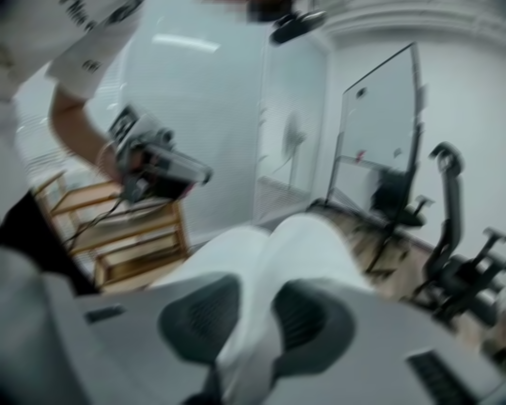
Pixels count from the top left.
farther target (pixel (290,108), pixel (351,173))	pixel (351,173)
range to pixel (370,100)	78 centimeters
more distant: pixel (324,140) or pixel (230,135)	pixel (324,140)
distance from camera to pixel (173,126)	83 centimeters
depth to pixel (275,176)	153 centimeters
